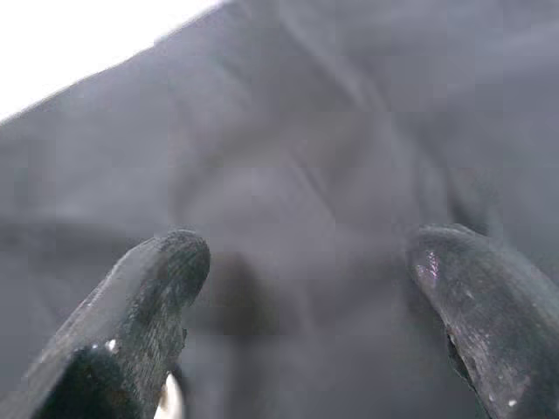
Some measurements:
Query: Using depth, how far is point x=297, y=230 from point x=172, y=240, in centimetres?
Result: 4.7 cm.
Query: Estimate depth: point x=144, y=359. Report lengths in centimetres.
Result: 6.5 cm.
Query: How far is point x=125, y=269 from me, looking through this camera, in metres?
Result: 0.073 m.
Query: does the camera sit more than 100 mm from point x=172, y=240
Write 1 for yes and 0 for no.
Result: 0
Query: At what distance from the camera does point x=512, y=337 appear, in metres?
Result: 0.062 m.
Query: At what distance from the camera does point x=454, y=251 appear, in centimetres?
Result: 8.3 cm.
